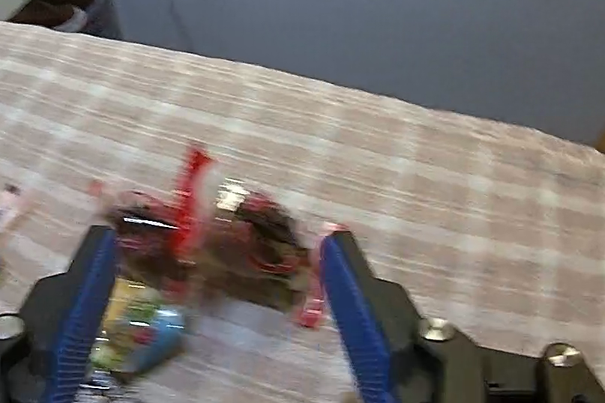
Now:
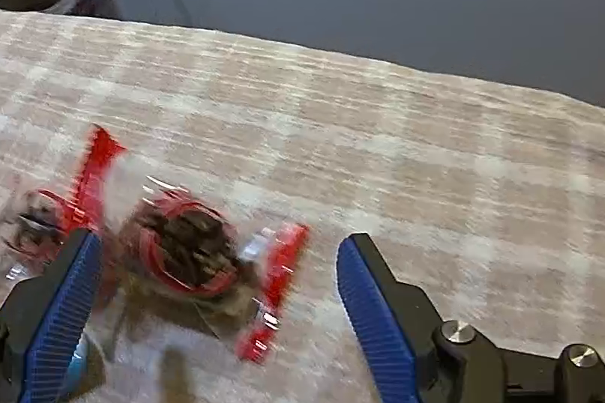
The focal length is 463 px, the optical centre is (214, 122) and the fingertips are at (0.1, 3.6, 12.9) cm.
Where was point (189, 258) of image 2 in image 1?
[268, 243]
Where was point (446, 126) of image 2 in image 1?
[448, 152]
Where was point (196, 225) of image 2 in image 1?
[271, 219]
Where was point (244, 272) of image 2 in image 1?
[302, 256]
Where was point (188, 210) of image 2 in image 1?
[267, 207]
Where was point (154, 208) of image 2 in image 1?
[239, 206]
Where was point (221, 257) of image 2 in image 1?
[288, 245]
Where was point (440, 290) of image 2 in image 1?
[446, 274]
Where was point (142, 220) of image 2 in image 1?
[233, 214]
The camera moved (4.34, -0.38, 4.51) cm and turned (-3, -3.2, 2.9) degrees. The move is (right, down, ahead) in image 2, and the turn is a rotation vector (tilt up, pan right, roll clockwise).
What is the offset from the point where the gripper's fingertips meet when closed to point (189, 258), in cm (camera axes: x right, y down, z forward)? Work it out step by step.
Match in image 1: (268, 243)
Lens distortion: small
Without the rotation = (268, 243) rotated by (3, 3.2, -2.9) degrees = (299, 215)
Parallax in x = 299 - 189 = 110 px
Pixels from centre = 299 - 214 = 85 px
Depth = (focal length * move right - pixels from centre * move ahead) / parallax = (463 * 4.34 - 85 * 4.51) / 110 = (2009.42 - 383.35) / 110 = 1626.07 / 110 = 14.8 cm
Right of the camera ~ -0.8 cm
Down from the camera ~ 4.5 cm
From the fingertips = (right, down, depth) - fingertips = (-0.8, 4.5, 14.8) - (0.1, 3.6, 12.9) = (-0.9, 0.9, 1.9) cm
Would closing now pinch that exact spot? no
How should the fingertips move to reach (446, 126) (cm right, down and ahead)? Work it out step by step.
Match in image 1: (448, 152)
Lens distortion: too large to triangulate
Depth by eye ~ 18.7 cm
Right of the camera ~ 10.3 cm
Down from the camera ~ 0.2 cm
From the fingertips = (right, down, depth) - fingertips = (10.3, 0.2, 18.7) - (0.1, 3.6, 12.9) = (10.2, -3.4, 5.8) cm
Would closing now pinch that exact spot? no
